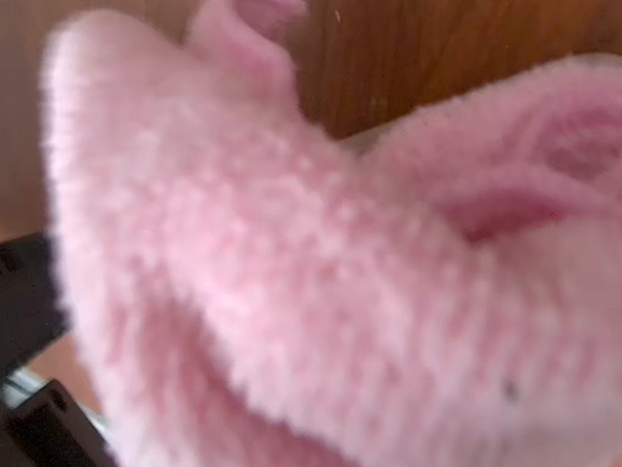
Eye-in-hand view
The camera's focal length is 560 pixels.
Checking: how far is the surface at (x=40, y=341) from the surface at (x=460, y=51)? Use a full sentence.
Going straight from the surface at (x=40, y=341) to the surface at (x=460, y=51) covers 117 mm.
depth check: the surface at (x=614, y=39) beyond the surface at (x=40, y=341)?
no
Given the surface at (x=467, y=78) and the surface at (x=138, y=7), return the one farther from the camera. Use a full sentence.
As for the surface at (x=467, y=78) and the surface at (x=138, y=7), the farther away is the surface at (x=138, y=7).
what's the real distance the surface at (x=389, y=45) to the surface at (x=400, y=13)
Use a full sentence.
As the crow flies, the surface at (x=389, y=45) to the surface at (x=400, y=13) is 8 mm.
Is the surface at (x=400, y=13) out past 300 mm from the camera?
no
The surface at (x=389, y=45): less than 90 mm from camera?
no
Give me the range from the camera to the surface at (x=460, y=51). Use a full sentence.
The z-distance from the camera to the surface at (x=460, y=51) is 119 mm.
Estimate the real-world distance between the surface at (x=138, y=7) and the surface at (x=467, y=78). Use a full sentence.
The segment joining the surface at (x=138, y=7) and the surface at (x=467, y=78) has a length of 95 mm.
